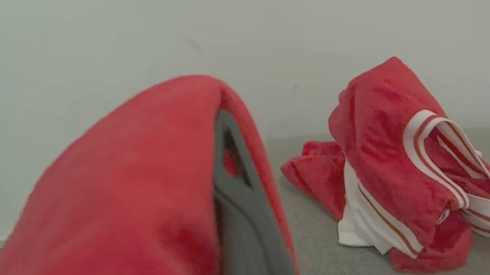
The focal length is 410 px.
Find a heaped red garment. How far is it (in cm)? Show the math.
Location: (403, 175)
Edges: (357, 244), (463, 132)
Span in the image = √((463 − 357)² + (244 − 132)²) = 154 px
Real span ≈ 12.4 cm
Distance = focal length × real span / span in the image = 410 × 12.4 / 154 = 33.0 cm
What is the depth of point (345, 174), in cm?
37.8
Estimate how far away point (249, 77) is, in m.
0.635
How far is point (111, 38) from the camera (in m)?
0.602
